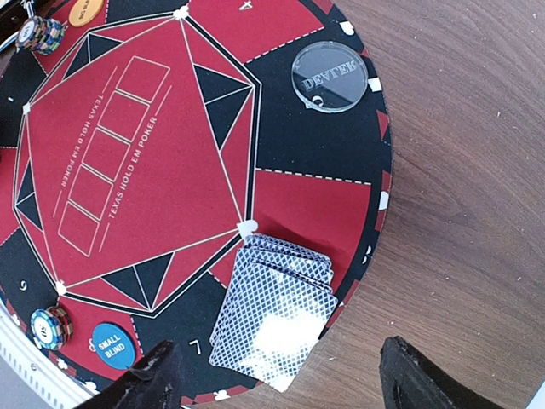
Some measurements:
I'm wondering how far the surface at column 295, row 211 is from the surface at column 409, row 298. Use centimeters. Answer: About 11.9 centimeters apart.
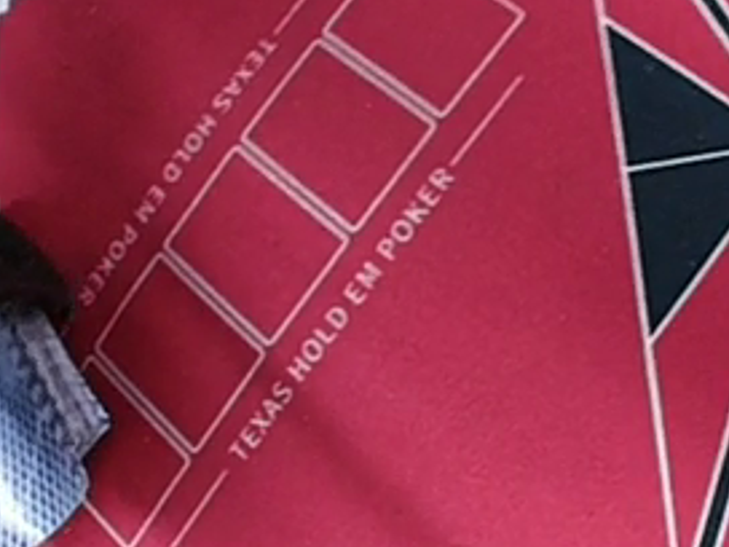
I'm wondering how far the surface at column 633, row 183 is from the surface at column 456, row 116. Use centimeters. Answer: About 4.9 centimeters apart.
